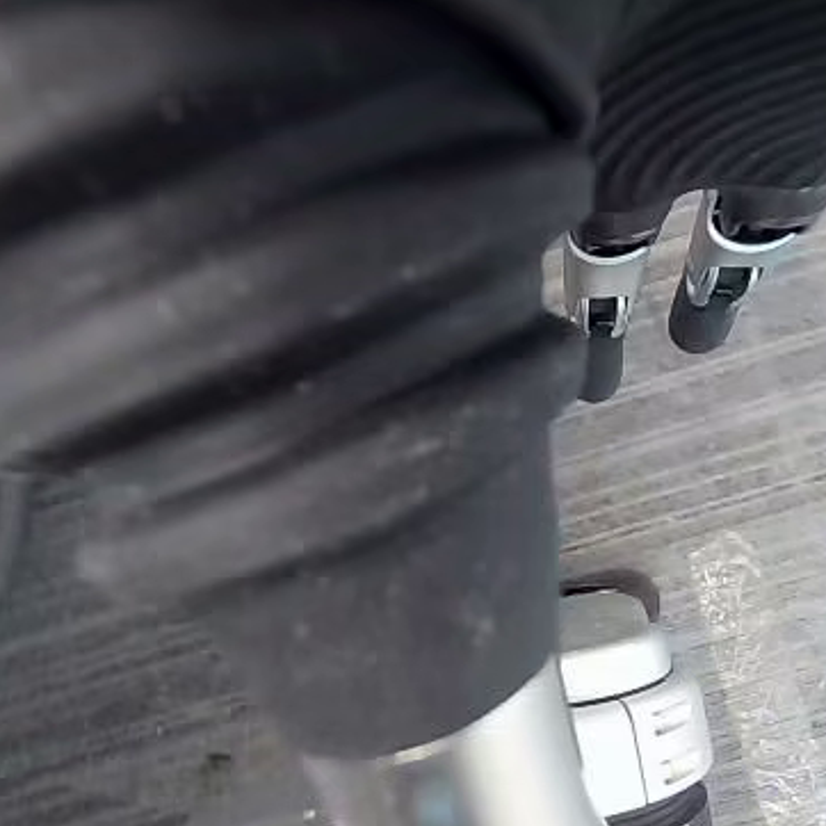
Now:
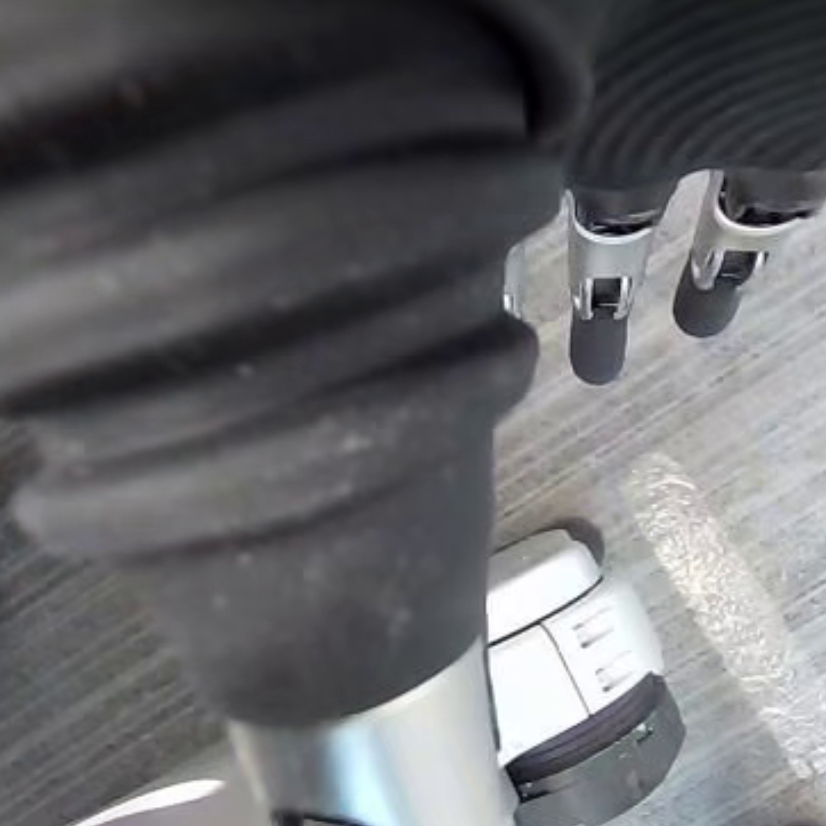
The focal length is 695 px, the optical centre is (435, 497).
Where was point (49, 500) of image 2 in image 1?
moved
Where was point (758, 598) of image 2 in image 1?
[792, 699]
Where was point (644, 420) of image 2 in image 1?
[734, 497]
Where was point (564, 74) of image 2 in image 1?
on the gripper
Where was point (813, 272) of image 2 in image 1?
out of view
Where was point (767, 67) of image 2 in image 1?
on the gripper
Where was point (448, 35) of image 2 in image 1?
on the gripper
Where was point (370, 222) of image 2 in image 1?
on the gripper
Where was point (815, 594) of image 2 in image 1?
out of view
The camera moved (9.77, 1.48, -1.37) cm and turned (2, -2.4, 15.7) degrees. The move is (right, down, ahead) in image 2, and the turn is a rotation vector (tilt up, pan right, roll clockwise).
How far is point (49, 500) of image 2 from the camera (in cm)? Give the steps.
In image 1: it moved, so can't triangulate
Estimated depth ≈ 7.5 cm
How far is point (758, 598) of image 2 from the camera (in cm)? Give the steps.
In image 1: (792, 699)
Lens distortion: small
With the camera's turn undone = (792, 699) rotated by (-2, 2.4, -15.7) degrees = (879, 618)
Shift in x = 879 - 758 = 121 px
Pixels from centre = 879 - 435 = 444 px
Depth = (focal length * move right - pixels from centre * move ahead) / shift = (695 * 9.77 - 444 * (-1.37)) / 121 = (6790.15 - (-608.28)) / 121 = 7398.43 / 121 = 61.1 cm
